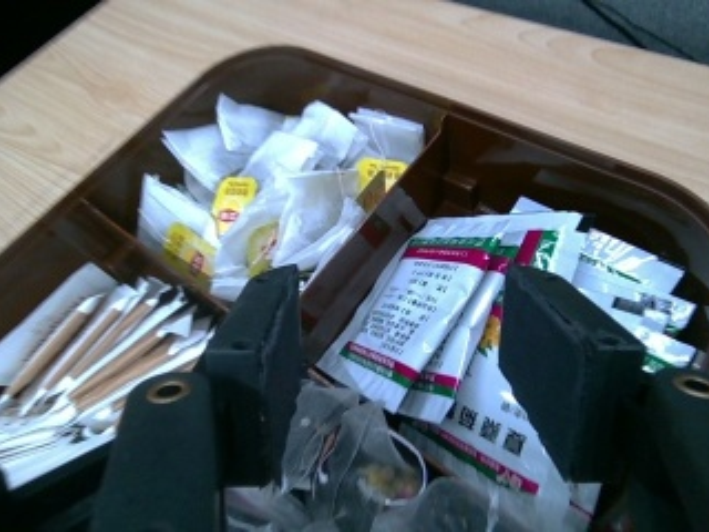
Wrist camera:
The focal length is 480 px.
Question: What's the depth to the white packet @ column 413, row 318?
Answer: ~0.178 m

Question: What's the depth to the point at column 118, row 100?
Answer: ~0.359 m

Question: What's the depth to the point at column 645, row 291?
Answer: ~0.174 m

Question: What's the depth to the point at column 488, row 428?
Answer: ~0.163 m

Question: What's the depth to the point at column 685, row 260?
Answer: ~0.177 m

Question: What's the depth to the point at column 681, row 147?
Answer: ~0.248 m

